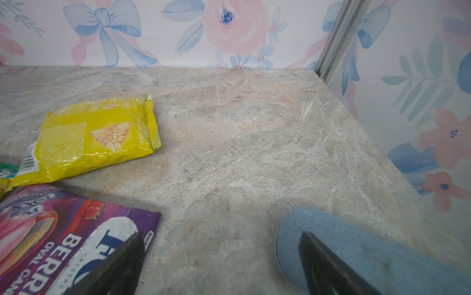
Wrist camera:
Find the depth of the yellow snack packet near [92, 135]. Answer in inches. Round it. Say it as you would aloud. seven inches
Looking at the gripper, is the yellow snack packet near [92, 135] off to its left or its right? left
